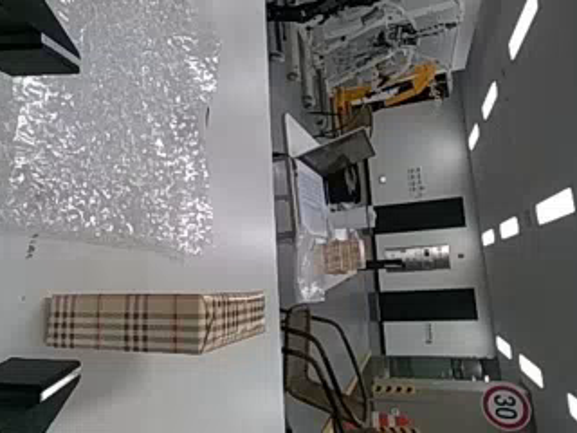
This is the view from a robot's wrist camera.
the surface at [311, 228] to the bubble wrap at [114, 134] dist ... 106 centimetres.
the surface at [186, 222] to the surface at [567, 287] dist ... 571 centimetres.
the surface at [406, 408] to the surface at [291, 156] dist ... 766 centimetres.
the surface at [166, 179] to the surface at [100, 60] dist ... 11 centimetres.
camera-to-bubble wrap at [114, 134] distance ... 29 centimetres.
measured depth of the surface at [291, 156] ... 123 centimetres.
